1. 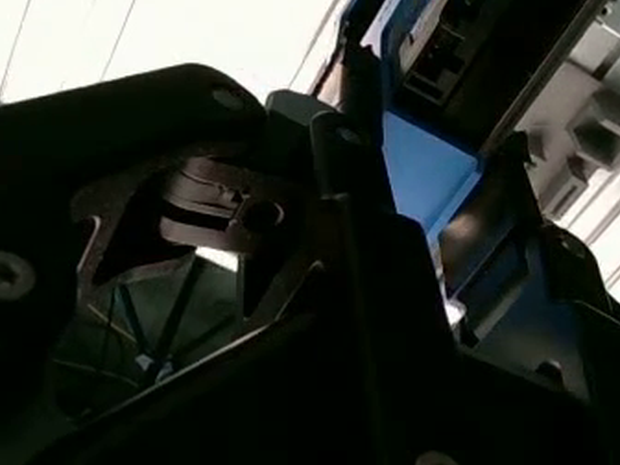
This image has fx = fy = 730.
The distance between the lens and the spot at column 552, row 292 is 10.9 cm.
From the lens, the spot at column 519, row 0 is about 12.9 cm away.
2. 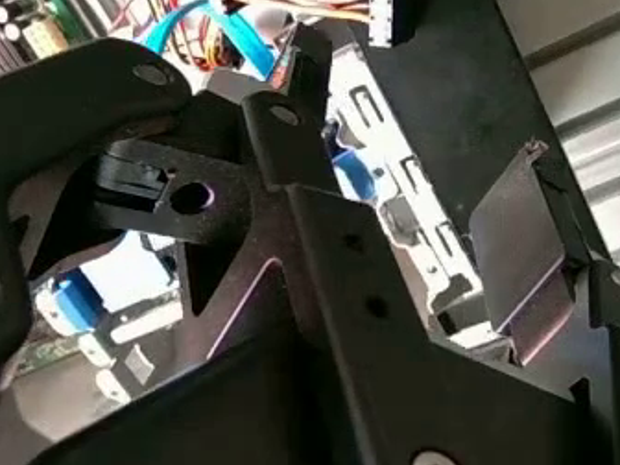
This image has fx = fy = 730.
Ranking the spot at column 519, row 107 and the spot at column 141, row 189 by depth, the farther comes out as the spot at column 519, row 107.
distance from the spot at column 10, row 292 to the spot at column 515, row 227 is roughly 9.6 cm
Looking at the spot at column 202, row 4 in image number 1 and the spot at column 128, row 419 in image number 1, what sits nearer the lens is the spot at column 128, row 419 in image number 1.
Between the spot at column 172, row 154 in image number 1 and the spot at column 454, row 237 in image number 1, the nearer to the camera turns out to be the spot at column 172, row 154 in image number 1.
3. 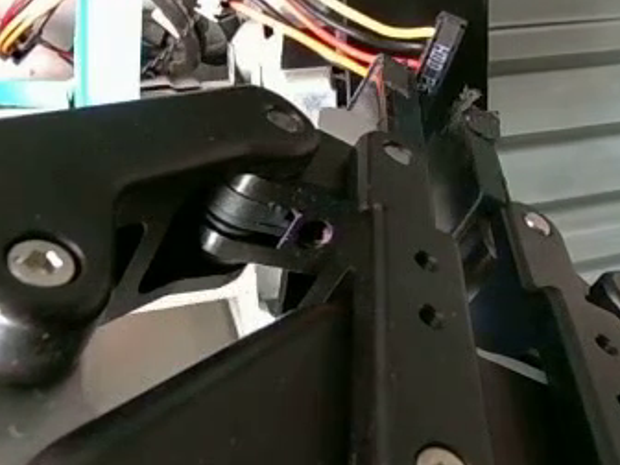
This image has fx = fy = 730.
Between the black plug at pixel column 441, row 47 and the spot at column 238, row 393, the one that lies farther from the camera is the black plug at pixel column 441, row 47.
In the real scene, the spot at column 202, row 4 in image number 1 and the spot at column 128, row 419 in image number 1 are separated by 45.4 cm, point to point.
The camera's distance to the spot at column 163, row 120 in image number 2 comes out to 10.2 cm.
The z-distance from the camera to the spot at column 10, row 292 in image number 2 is 7.0 cm.
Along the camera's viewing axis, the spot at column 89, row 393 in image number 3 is 7.6 cm out.
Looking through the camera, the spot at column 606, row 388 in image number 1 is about 8.7 cm away.
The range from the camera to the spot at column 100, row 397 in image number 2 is 38.9 cm.
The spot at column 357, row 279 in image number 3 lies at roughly 9.3 cm from the camera.
